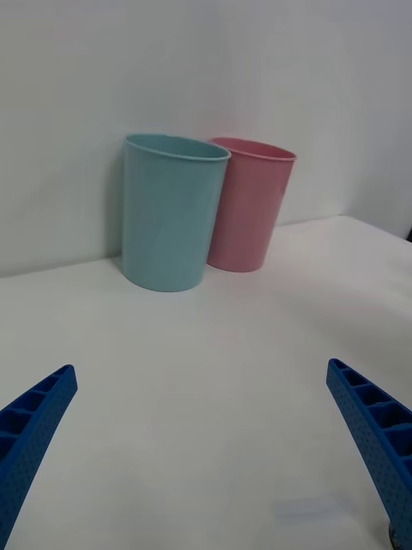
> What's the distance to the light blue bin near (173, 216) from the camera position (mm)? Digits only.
501
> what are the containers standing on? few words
a smooth white tabletop
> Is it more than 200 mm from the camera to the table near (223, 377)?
Yes
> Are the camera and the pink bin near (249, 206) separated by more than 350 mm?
Yes
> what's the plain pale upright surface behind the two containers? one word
wall
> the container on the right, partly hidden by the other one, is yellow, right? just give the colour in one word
pink
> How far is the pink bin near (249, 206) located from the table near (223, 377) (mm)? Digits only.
312
